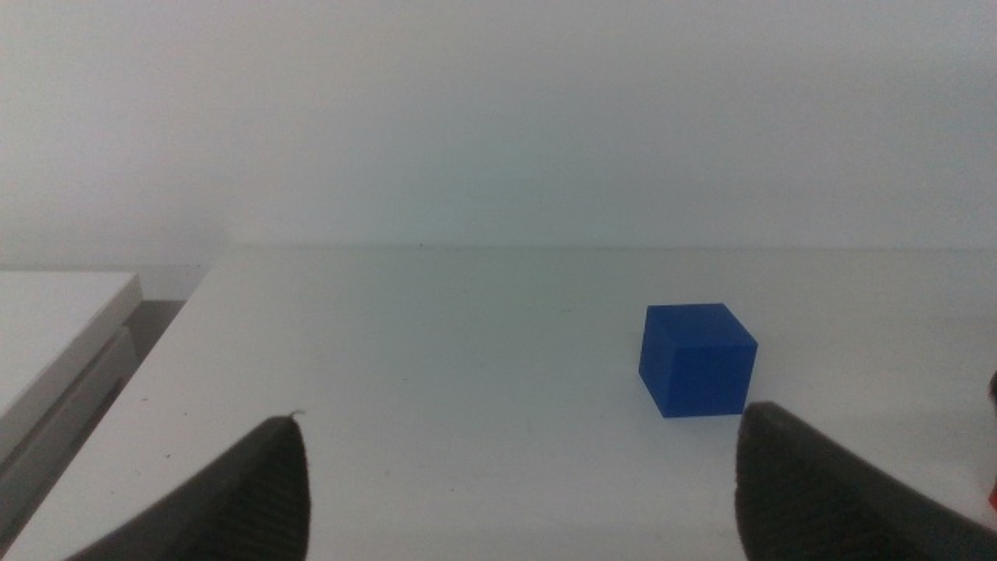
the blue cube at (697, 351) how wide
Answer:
2.7 in
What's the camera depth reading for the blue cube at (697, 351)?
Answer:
16.1 in
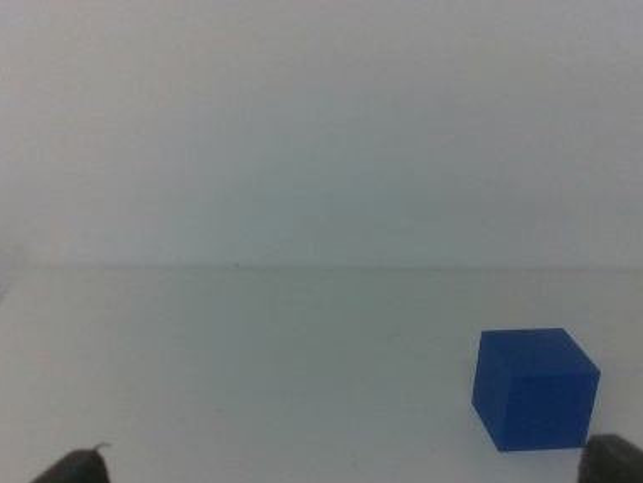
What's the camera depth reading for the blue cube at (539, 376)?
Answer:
16.0 in
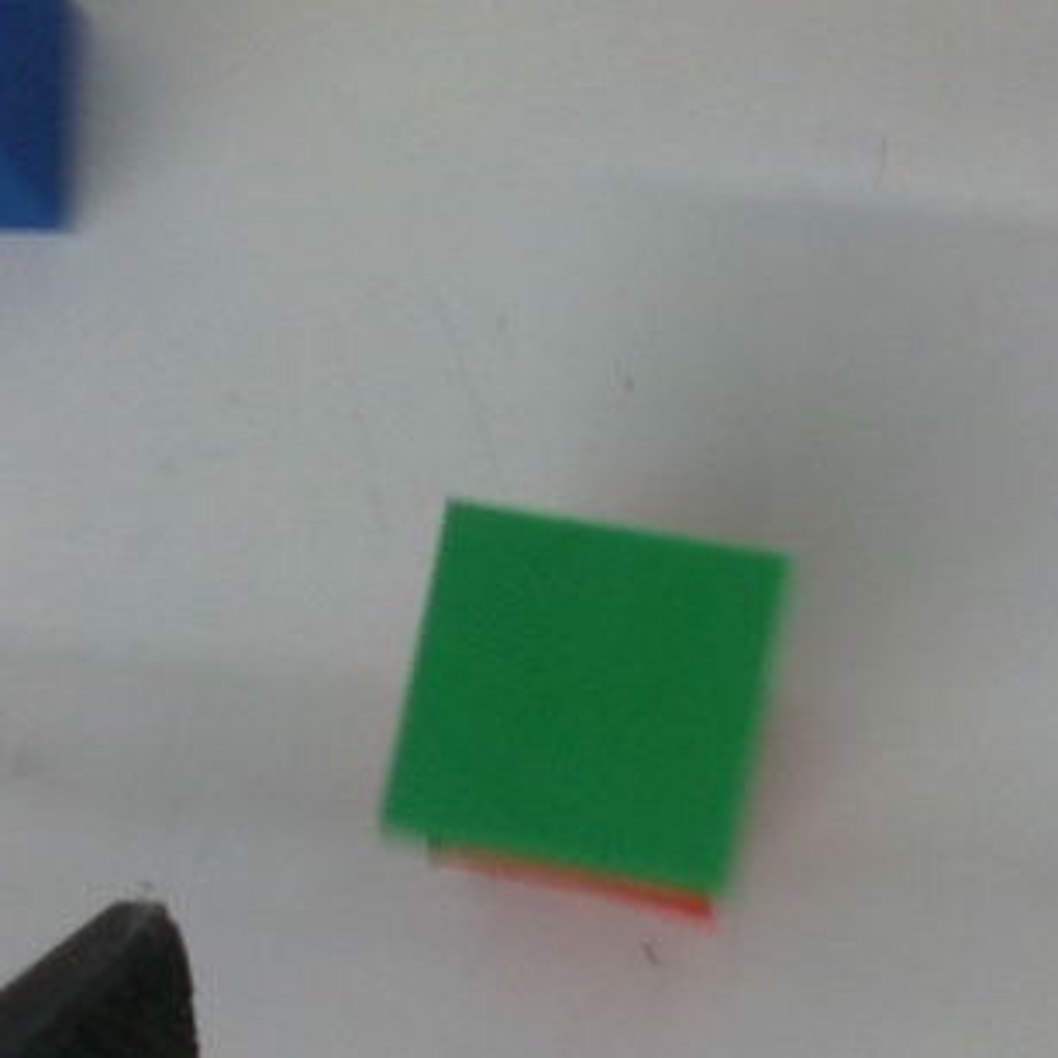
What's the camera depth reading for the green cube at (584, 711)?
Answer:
8.5 in
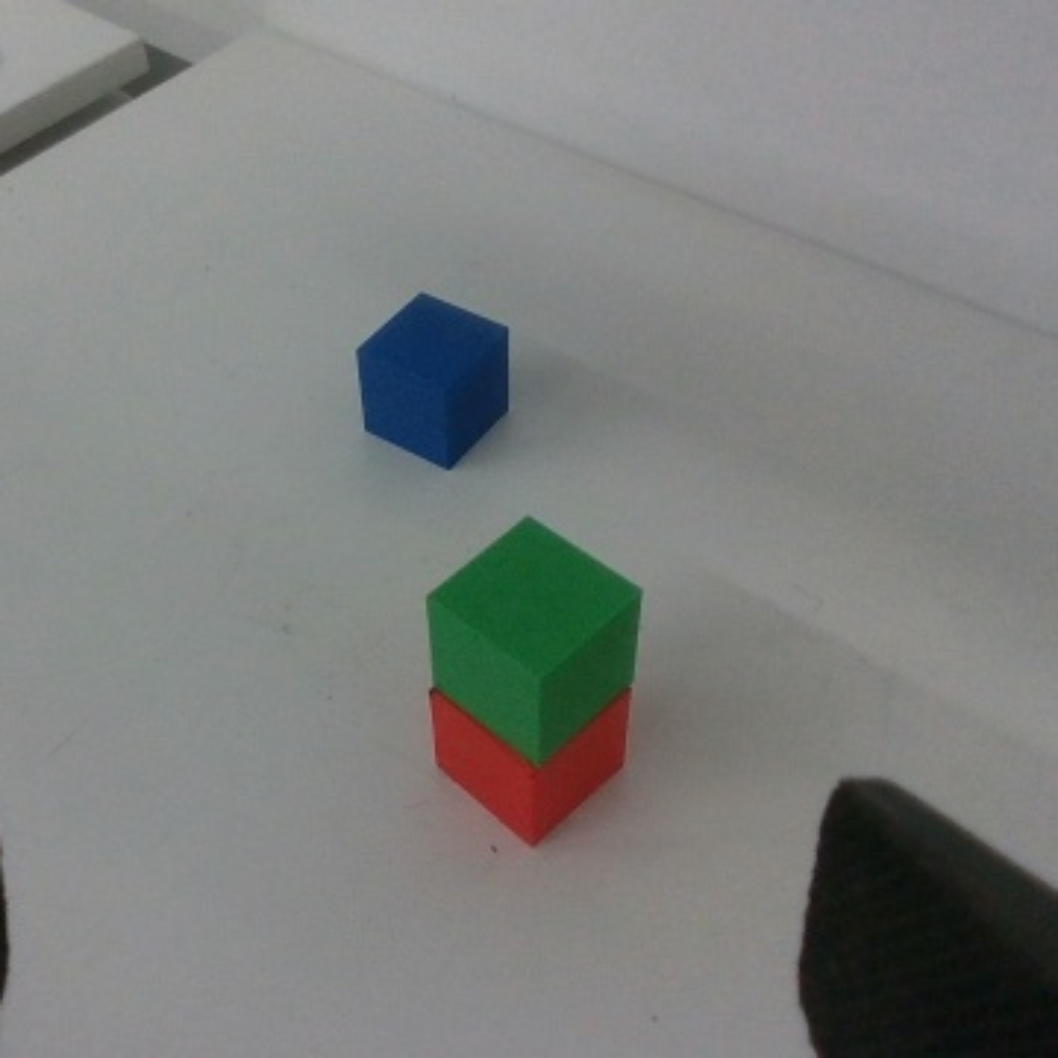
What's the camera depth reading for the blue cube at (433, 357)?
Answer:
22.8 in
